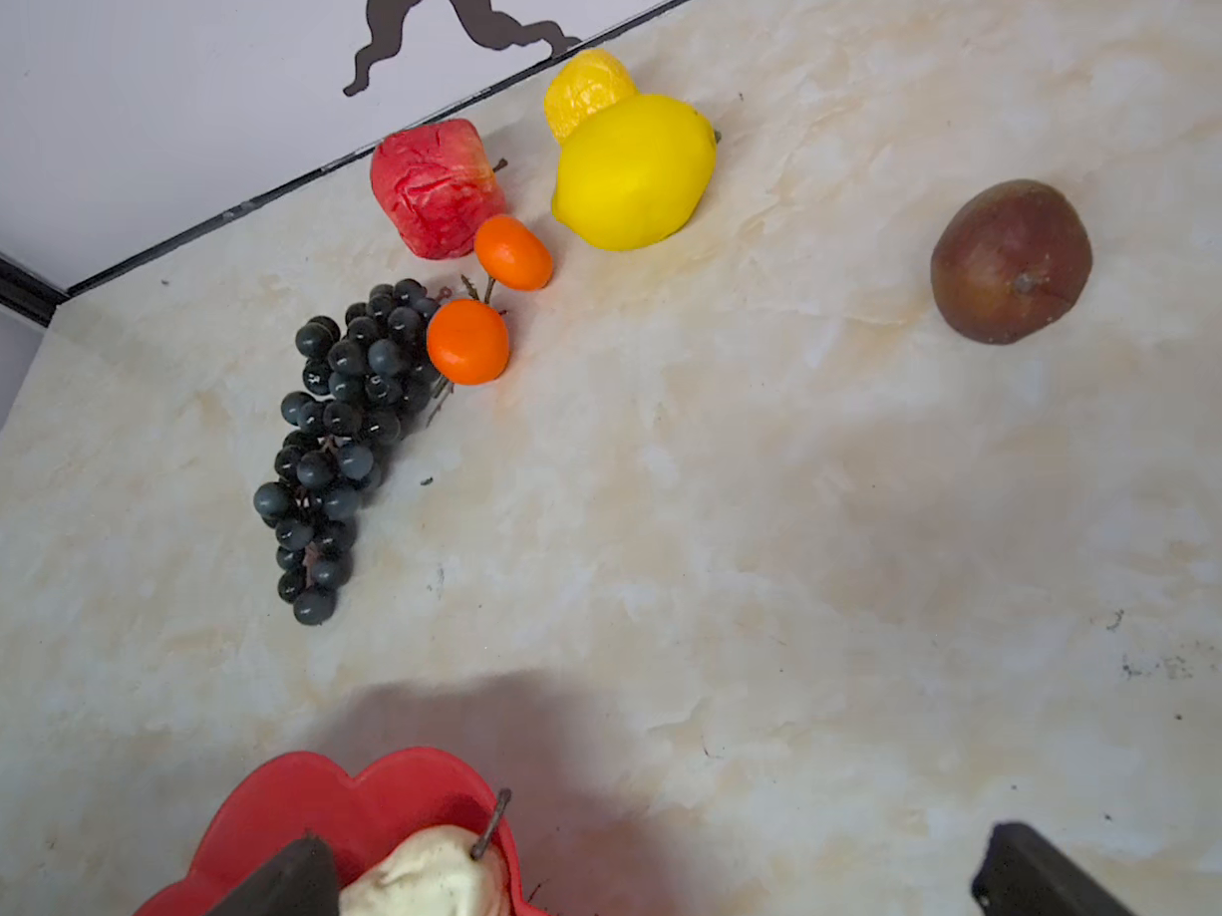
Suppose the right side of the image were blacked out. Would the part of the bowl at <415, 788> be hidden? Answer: No
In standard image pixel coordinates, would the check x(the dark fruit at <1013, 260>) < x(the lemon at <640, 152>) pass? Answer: No
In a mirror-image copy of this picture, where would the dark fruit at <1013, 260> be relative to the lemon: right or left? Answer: Left
